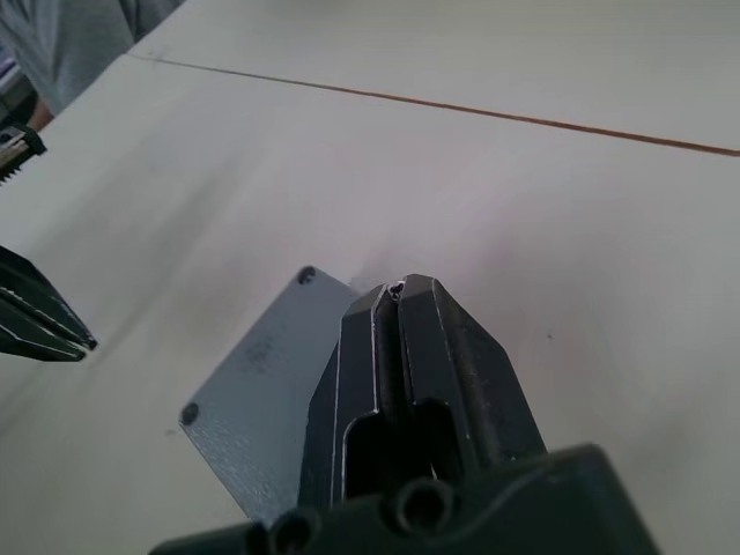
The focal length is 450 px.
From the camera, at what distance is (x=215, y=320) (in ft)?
0.733

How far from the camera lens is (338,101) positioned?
1.034ft

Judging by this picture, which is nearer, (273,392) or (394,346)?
(394,346)

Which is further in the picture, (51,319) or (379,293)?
(51,319)

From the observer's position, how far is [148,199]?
0.305m

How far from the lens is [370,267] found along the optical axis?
21.0 centimetres

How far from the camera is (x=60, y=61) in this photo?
2.732ft

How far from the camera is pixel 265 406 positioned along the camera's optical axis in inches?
4.48

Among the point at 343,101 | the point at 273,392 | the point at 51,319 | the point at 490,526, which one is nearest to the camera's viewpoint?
the point at 490,526

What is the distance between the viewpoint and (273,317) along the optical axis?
0.136 meters

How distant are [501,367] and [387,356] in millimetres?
17

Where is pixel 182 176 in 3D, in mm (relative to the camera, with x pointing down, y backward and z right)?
(-68, -308, -131)

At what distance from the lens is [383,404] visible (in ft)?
0.207

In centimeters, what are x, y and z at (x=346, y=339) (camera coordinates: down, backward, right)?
(1.1, -7.8, -0.4)

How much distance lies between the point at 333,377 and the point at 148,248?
0.241 meters

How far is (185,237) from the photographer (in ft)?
0.881

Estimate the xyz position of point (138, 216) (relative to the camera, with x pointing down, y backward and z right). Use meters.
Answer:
(-0.039, -0.296, -0.155)

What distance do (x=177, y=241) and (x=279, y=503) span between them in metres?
0.208

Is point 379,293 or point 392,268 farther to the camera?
point 392,268

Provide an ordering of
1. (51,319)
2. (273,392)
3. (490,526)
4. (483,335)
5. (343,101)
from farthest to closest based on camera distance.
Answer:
(343,101) > (51,319) > (273,392) > (483,335) > (490,526)

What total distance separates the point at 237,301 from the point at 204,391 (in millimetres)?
106

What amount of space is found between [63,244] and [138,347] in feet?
0.449

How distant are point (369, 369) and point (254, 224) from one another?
20.2 cm
